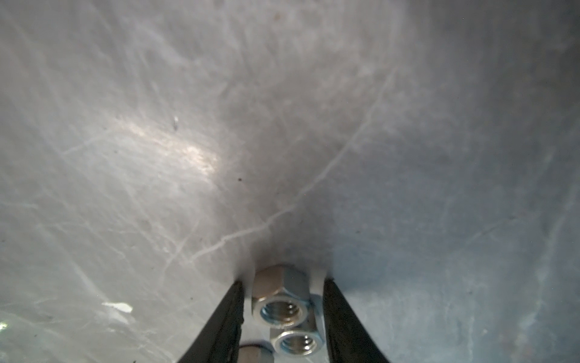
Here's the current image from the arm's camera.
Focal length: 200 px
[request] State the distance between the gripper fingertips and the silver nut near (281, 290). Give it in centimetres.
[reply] 1.8
